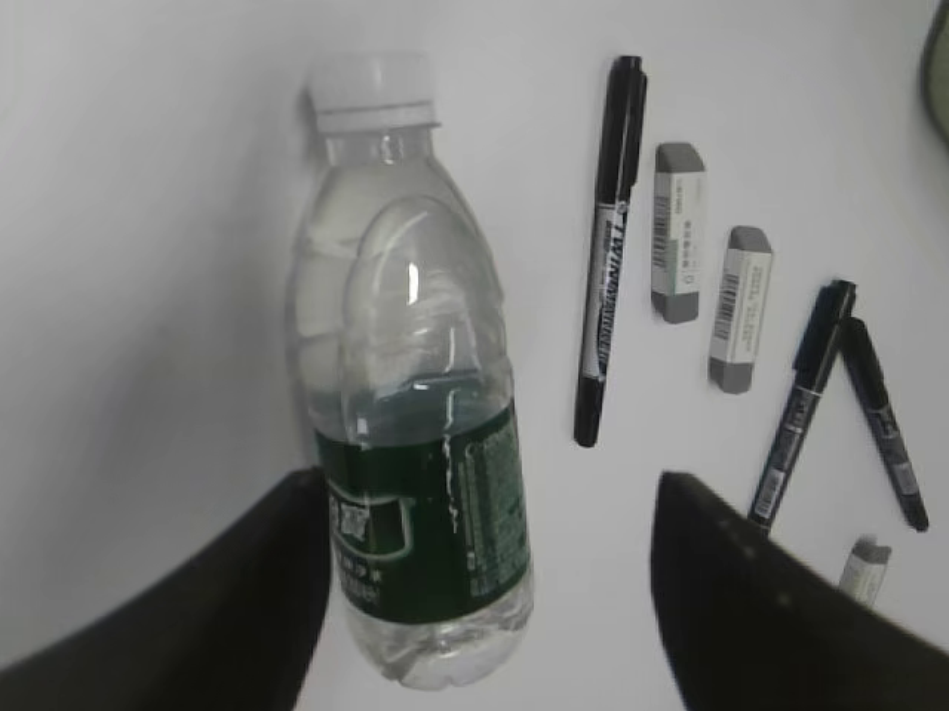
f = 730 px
Q1. Give the true size of the eraser at (676, 199) along its longest axis. Round it. Answer in a sentence.
A1. Measured along its longest side, the eraser at (676, 199) is about 7 centimeters.

Q2. Planning a pinch grasp on the eraser at (676, 199): how wide is it? Round it. Answer in a sentence.
A2. The physical width of the eraser at (676, 199) comes out to 2 centimeters.

Q3. Depth comparison between the eraser at (676, 199) and the bottle: which is farther? Answer in a sentence.
A3. From the camera's viewpoint, the farther of the eraser at (676, 199) and the bottle is the eraser.

Q4. How far does the black pen at (620, 139) lie from the point of view of this shot? Round it. Answer in a sentence.
A4. Measured from the camera, the black pen at (620, 139) is 25 centimeters away.

